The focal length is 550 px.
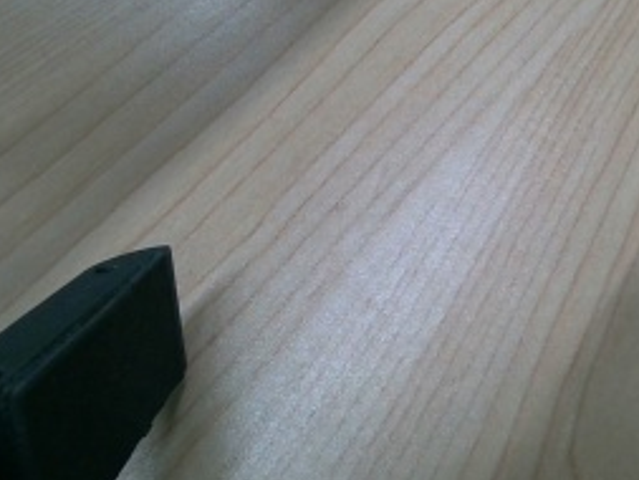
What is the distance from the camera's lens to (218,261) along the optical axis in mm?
95

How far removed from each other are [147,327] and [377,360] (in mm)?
34

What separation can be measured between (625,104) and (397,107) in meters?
0.04

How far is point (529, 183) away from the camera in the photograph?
0.312 feet

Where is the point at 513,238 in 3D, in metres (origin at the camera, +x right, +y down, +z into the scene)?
(0.033, 0.000, 0.091)

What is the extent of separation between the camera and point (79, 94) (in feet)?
0.37

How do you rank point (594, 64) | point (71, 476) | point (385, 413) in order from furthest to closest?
point (594, 64) → point (385, 413) → point (71, 476)

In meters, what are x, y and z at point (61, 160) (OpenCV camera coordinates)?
(-0.047, -0.015, 0.106)

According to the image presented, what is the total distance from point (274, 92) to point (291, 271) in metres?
0.04

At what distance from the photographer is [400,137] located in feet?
0.33

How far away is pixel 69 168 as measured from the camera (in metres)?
0.10

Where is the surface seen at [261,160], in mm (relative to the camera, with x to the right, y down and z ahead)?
(-10, -15, 102)

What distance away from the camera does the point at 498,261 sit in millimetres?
90

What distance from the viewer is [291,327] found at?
0.09 metres

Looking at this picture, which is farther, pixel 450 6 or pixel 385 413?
pixel 450 6

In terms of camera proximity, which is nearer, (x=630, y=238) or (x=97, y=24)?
(x=630, y=238)

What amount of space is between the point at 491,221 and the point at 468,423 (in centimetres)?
3.4

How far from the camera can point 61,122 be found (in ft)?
0.36

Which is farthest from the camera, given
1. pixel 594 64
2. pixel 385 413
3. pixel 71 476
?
pixel 594 64

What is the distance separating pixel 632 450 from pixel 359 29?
0.09 m

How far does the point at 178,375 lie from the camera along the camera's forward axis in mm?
83

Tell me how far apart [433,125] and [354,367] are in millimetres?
48
